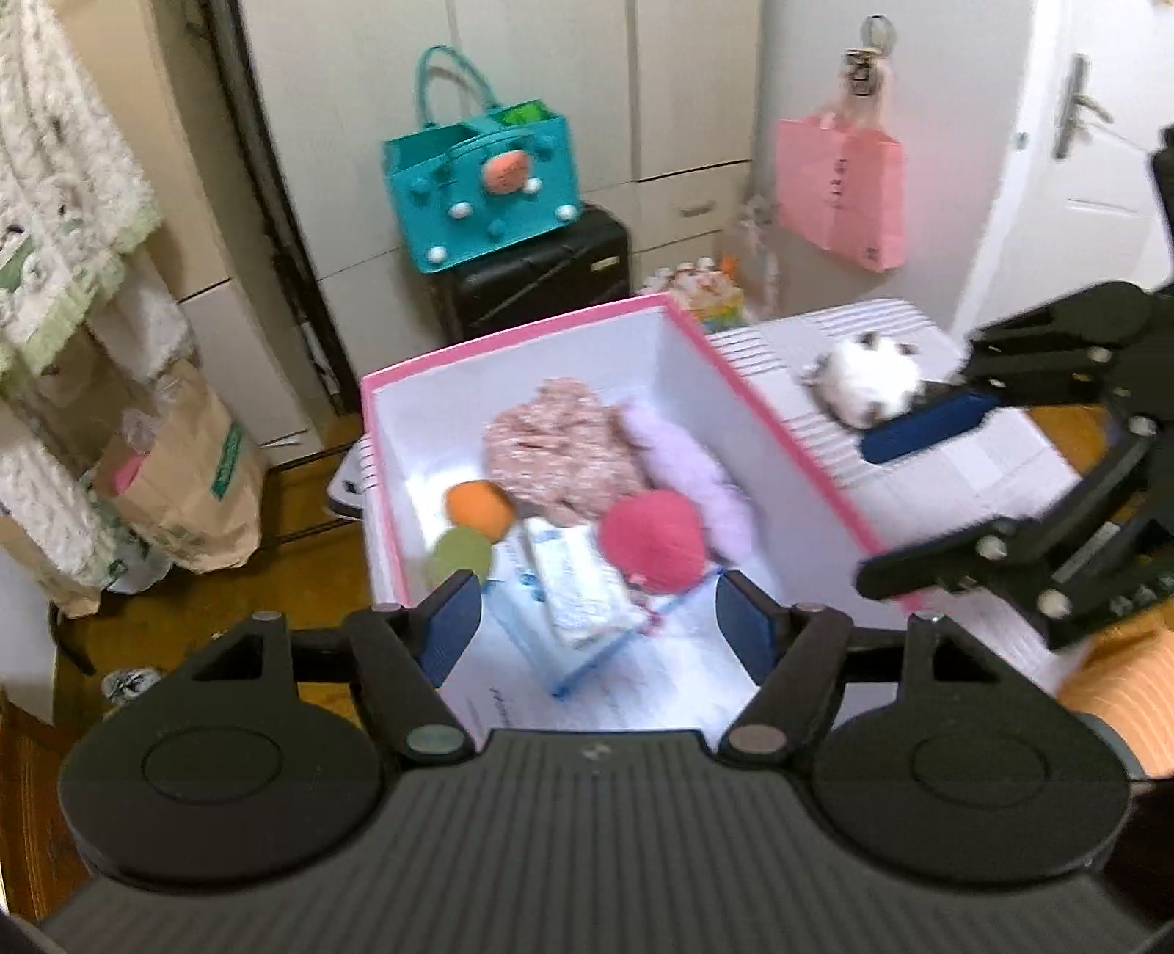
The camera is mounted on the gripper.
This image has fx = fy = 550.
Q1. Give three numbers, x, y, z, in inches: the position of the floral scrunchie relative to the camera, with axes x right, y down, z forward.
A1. [-0.7, -0.1, 11.8]

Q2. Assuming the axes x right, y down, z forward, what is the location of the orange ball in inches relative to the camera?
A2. [-2.7, 1.2, 12.8]

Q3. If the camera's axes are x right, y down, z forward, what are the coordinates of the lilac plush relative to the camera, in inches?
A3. [2.2, 0.5, 12.2]

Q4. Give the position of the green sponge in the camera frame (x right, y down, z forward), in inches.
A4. [-2.9, 2.3, 12.0]

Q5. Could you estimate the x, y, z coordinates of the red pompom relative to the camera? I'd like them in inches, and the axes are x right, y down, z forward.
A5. [1.3, 1.8, 11.2]

